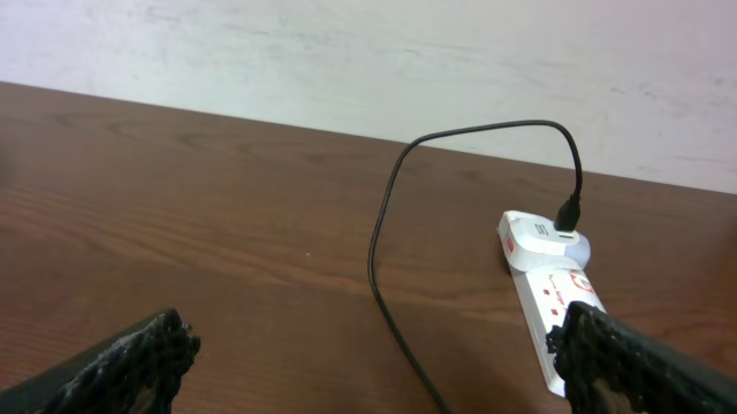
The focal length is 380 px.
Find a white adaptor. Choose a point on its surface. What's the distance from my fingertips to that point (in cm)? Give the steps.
Where the fingertips would meet: pixel (364, 342), depth ≈ 9.5 cm
White adaptor: pixel (546, 252), depth ≈ 33.6 cm
Forward = object depth − fingertip depth = 33.6 − 9.5 = 24.1 cm
Right of the fingertips ≈ 16.4 cm
Down from the fingertips ≈ 0.8 cm
Total distance = √(forward² + right² + down²) = √(24.1² + 16.4² + 0.8²) = 29.2 cm
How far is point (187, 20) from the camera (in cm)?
56.2
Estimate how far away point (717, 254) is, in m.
0.45
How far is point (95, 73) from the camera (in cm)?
62.7
